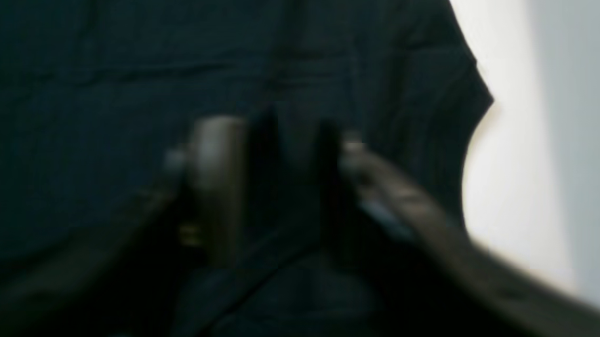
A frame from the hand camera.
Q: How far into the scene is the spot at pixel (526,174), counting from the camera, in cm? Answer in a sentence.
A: It's about 20.5 cm away.
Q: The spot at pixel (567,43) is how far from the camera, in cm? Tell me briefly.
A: Somewhere near 23.3 cm.
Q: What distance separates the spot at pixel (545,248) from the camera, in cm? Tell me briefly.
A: About 19.2 cm from the camera.
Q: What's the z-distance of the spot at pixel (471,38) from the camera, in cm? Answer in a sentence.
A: I'd estimate 23.5 cm.
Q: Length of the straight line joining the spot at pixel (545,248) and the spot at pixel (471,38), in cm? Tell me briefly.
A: Around 13.3 cm.
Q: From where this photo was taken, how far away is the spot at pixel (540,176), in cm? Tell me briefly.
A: Depth: 20.5 cm.
